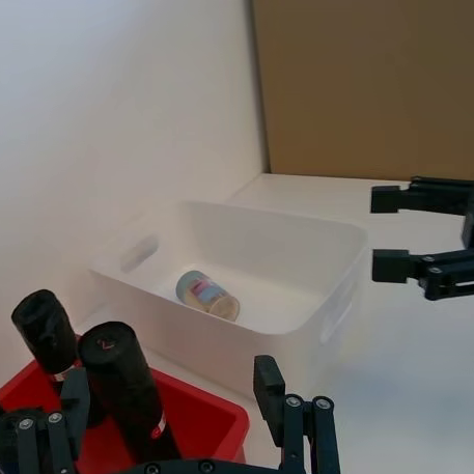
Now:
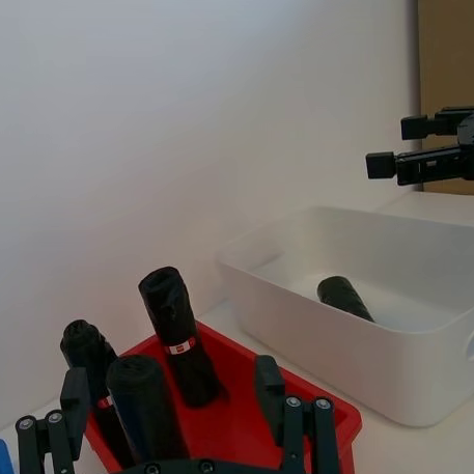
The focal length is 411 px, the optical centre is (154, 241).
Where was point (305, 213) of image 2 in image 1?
[173, 208]
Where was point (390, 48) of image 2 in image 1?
[234, 44]
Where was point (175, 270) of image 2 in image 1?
[50, 293]
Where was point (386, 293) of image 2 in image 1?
[250, 278]
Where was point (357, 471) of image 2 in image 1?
[245, 460]
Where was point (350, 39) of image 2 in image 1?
[199, 35]
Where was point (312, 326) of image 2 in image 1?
[193, 330]
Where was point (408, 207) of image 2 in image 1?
[259, 192]
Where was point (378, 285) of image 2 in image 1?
[242, 272]
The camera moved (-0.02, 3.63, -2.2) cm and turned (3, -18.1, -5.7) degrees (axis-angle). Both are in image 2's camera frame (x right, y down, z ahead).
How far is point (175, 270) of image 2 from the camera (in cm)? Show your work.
In image 1: (50, 293)
Lens distortion: small
Without the rotation = (50, 293) rotated by (-3, 18.1, 5.7) degrees = (176, 309)
Parallax in y = 309 - 270 = 39 px
Pixels from centre = 309 - 241 = 68 px
Depth = (focal length * move down - pixels from centre * move ahead) / parallax = (411 * 3.63 - 68 * (-2.2)) / 39 = (1491.93 - (-149.6)) / 39 = 1641.53 / 39 = 42.1 cm
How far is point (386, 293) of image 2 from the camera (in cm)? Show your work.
In image 1: (250, 278)
Lens distortion: small
Without the rotation = (250, 278) rotated by (-3, 18.1, 5.7) degrees = (398, 324)
Parallax in y = 324 - 293 = 31 px
Pixels from centre = 324 - 241 = 83 px
Depth = (focal length * move down - pixels from centre * move ahead) / parallax = (411 * 3.63 - 83 * (-2.2)) / 31 = (1491.93 - (-182.6)) / 31 = 1674.53 / 31 = 54.0 cm
